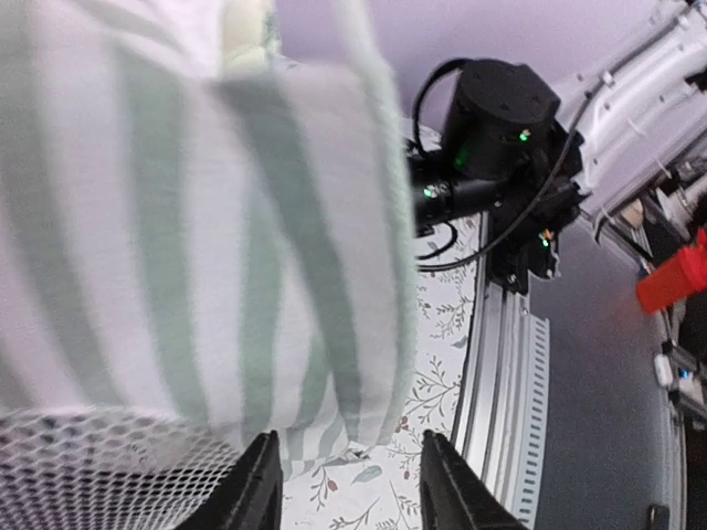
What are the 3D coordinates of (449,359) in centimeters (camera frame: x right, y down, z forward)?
(10.4, 10.5, 37.8)

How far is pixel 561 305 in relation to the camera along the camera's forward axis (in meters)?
0.496

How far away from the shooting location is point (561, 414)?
39.2cm

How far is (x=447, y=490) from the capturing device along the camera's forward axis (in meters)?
0.070

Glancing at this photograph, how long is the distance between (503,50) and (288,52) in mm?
375

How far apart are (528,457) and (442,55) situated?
0.595 m

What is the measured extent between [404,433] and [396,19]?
1.923 feet

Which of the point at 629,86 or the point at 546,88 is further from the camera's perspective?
the point at 629,86

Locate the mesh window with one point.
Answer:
(101, 465)

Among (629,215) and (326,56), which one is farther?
(629,215)

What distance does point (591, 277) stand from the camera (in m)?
0.569

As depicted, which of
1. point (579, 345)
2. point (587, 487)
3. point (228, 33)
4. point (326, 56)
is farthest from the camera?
point (326, 56)

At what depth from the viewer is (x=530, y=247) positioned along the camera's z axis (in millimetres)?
523

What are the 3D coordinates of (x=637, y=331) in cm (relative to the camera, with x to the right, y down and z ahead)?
(53.9, 13.5, 55.5)

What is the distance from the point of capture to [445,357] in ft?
1.241

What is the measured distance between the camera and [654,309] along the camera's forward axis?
0.597 m

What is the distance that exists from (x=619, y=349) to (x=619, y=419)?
0.415 ft

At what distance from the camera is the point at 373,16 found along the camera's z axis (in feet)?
1.730
